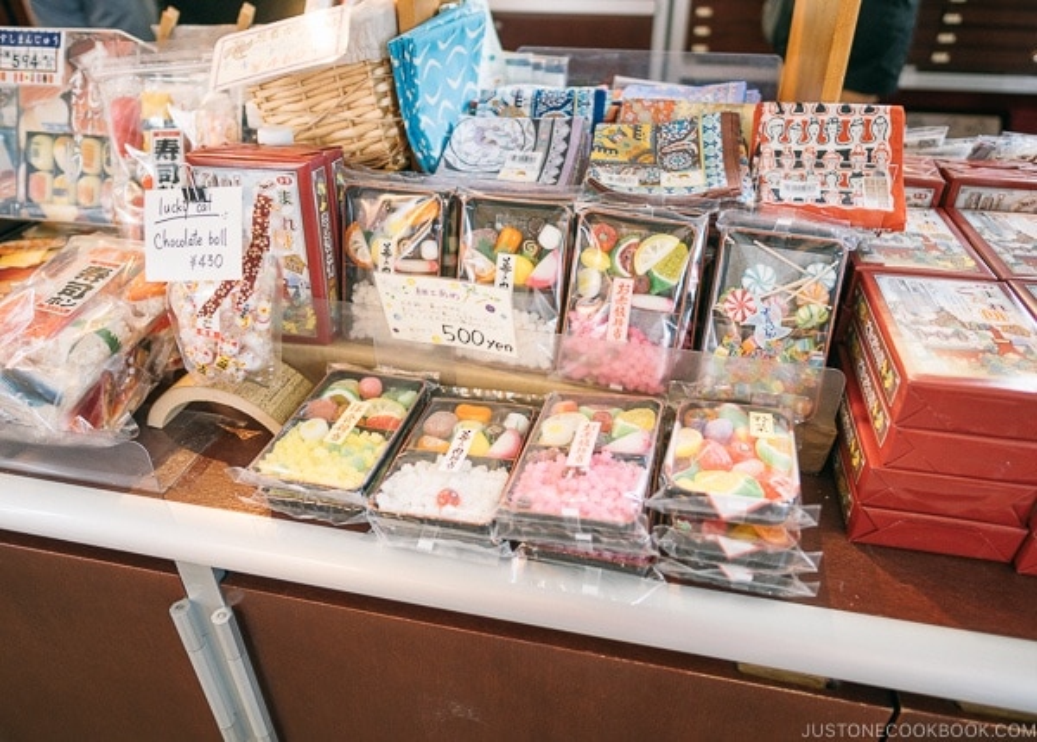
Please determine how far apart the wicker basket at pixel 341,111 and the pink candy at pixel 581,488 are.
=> 41.6 cm
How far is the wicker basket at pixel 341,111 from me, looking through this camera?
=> 92.6 cm
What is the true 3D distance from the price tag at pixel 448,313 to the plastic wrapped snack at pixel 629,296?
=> 15.6 cm
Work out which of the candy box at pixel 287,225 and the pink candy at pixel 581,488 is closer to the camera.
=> the pink candy
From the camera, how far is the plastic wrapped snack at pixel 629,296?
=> 85.2 cm
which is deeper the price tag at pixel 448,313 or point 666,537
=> the price tag at pixel 448,313
